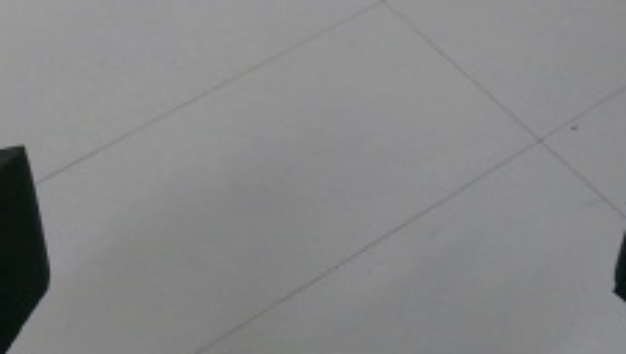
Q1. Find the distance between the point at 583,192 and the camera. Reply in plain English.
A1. The range from the camera to the point at 583,192 is 201 mm.

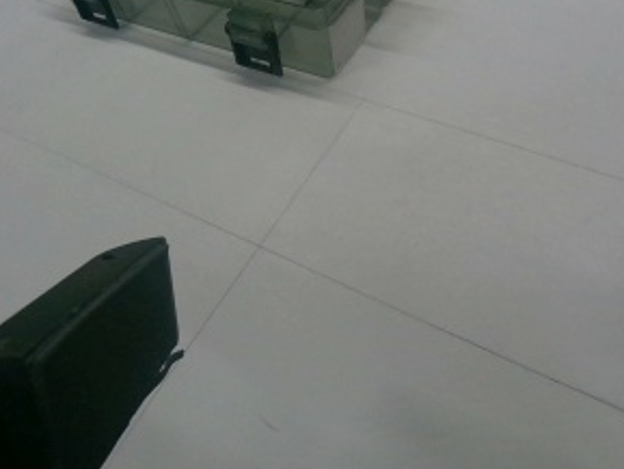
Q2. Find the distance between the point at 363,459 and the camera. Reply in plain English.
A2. The range from the camera to the point at 363,459 is 152 mm.

